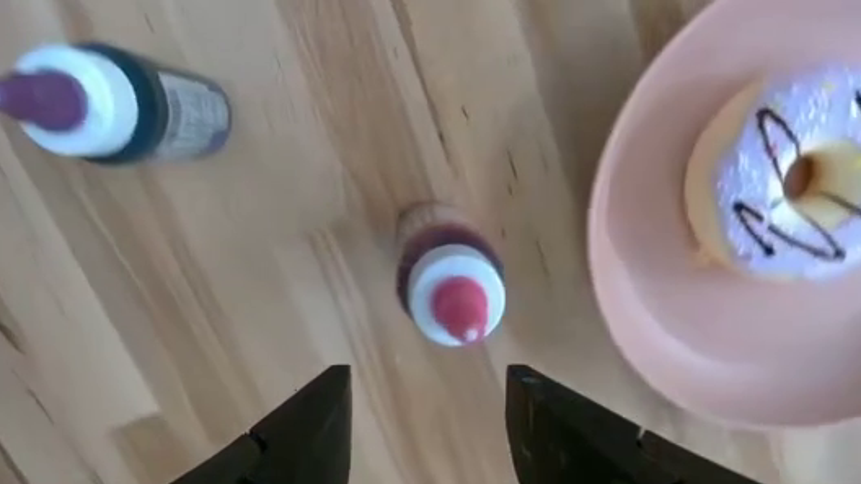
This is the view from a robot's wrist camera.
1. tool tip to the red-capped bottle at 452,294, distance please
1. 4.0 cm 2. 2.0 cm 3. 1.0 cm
1.
